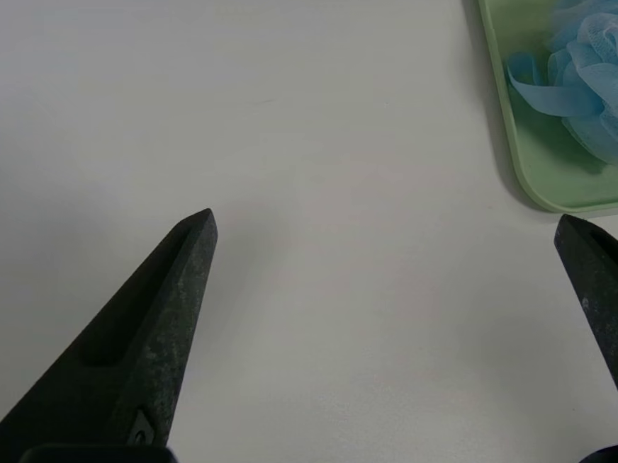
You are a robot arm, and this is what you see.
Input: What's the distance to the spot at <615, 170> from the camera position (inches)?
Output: 11.2 inches
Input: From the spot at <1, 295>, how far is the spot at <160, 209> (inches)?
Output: 3.6 inches
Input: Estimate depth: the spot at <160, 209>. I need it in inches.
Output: 10.4 inches
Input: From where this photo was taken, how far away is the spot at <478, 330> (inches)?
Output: 10.3 inches
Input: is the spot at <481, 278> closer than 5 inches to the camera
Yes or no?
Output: No
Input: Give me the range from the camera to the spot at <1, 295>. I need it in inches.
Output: 9.9 inches
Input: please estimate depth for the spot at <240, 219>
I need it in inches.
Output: 10.5 inches
